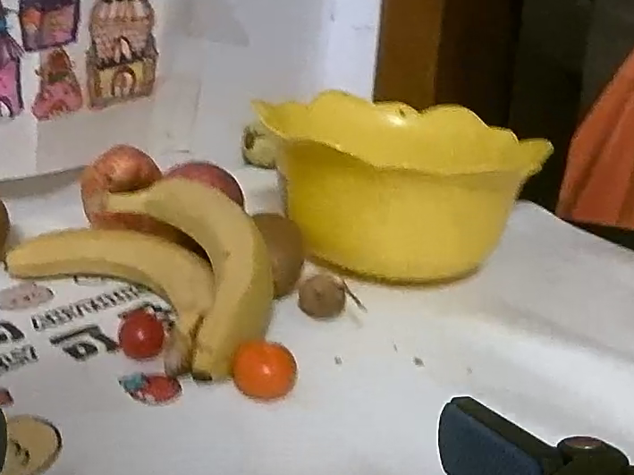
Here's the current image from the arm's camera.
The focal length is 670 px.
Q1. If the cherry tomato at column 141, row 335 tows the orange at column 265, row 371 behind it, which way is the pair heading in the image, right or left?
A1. left

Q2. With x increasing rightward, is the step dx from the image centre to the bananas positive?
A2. no

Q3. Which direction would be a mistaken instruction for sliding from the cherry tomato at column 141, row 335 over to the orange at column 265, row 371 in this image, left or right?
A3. left

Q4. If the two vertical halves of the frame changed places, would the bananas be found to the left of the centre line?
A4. no

